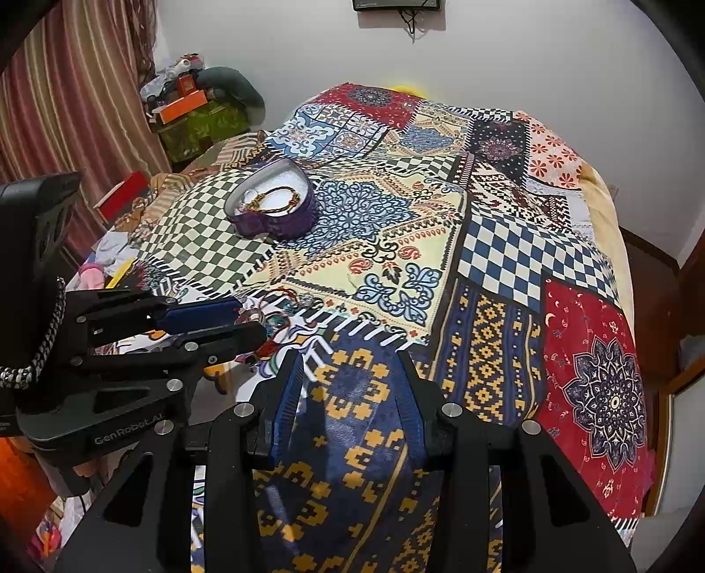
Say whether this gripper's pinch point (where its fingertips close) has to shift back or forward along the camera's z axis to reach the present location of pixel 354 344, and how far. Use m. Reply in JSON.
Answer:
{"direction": "forward", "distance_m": 0.028}

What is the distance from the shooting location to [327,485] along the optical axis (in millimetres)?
99

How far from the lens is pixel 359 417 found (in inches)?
5.03

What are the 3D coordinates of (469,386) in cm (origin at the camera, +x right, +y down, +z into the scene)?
(7.3, 5.5, 13.8)

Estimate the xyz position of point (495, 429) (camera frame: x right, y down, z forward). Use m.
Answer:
(0.045, 0.041, 0.065)

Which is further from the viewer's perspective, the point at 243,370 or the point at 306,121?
the point at 306,121

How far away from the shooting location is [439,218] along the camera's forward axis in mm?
215

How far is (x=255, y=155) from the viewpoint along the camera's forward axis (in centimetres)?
42.2

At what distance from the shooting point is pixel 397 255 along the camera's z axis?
198 millimetres

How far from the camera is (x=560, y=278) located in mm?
198

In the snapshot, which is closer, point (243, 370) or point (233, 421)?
point (233, 421)

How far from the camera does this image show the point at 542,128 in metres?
0.425

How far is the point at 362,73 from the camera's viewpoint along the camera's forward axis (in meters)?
1.056

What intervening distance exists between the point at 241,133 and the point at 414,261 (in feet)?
5.856

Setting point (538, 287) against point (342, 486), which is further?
point (538, 287)

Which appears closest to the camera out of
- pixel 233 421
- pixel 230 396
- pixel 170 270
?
pixel 233 421

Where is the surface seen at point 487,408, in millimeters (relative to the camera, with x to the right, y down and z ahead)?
(80, 65, 127)

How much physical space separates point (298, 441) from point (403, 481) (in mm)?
54

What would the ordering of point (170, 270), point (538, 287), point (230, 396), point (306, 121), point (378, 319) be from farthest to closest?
point (306, 121), point (170, 270), point (538, 287), point (378, 319), point (230, 396)

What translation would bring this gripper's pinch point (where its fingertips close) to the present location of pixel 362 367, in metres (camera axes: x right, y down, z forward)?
(0.009, 0.006, 0.017)

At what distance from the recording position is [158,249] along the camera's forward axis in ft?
0.891

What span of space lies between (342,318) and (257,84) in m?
1.773

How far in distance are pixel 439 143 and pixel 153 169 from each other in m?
1.766

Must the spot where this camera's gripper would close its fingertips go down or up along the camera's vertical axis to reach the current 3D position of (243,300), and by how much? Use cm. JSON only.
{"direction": "up", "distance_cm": 3.0}

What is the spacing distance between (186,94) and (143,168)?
1.990ft

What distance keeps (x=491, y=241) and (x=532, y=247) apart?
0.050 m

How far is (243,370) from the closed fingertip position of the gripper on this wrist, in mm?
66
